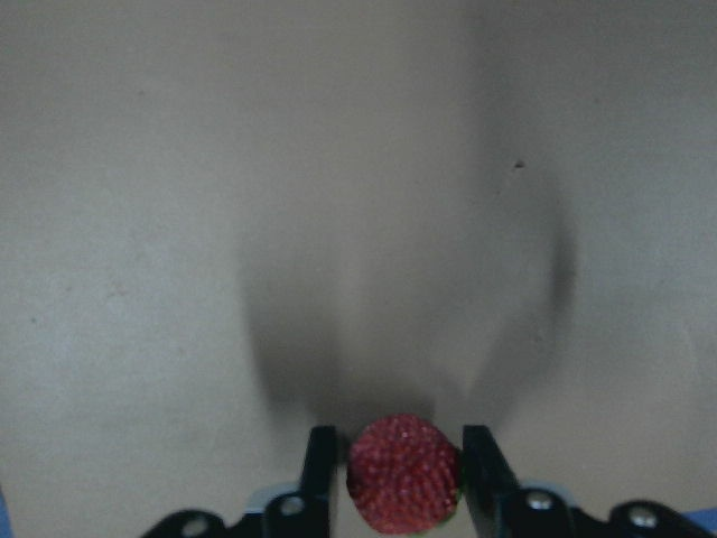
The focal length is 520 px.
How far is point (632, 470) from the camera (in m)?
0.178
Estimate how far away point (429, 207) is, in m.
0.143
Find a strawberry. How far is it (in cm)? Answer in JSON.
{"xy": [404, 465], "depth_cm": 14.1}
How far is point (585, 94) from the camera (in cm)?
14.2
